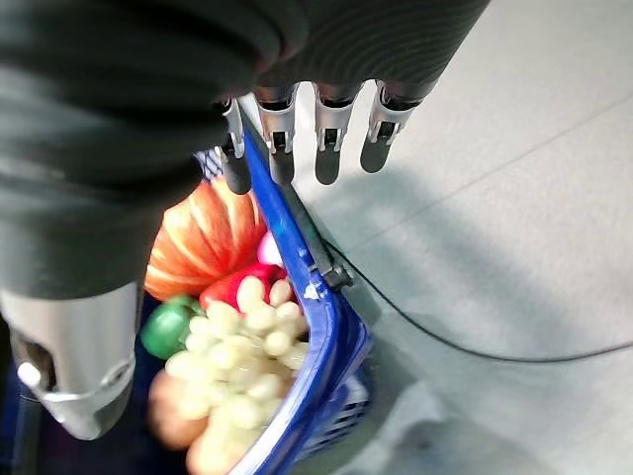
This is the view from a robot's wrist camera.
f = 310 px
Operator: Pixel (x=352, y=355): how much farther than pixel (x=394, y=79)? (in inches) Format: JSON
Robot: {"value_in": 4.0}
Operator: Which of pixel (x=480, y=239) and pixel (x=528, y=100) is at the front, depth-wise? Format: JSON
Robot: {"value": "pixel (x=480, y=239)"}
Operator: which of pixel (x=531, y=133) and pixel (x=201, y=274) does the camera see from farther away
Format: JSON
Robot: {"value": "pixel (x=531, y=133)"}
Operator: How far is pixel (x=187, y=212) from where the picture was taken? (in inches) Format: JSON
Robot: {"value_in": 15.5}
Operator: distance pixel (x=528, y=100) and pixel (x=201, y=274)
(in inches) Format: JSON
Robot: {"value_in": 30.6}
